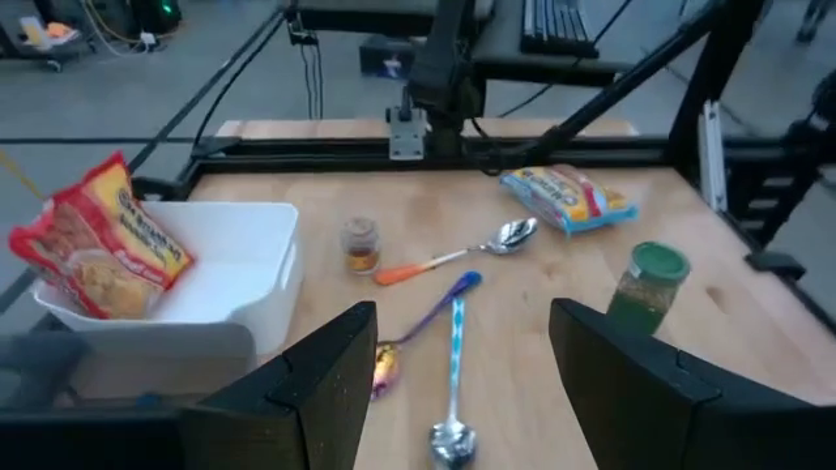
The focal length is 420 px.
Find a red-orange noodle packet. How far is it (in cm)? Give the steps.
Position in the image: (106, 242)
Endpoints: (55, 287), (152, 220)
Apparent span = √((152 - 55)² + (287 - 220)²) = 118 px
Physical span ≈ 9.8 cm
Depth = focal length · physical span / apparent span = 420 · 9.8 / 118 = 34.9 cm
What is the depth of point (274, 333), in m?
0.382
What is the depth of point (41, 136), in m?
2.439
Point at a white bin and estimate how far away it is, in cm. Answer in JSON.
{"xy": [248, 282], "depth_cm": 45.6}
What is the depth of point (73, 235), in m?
0.344
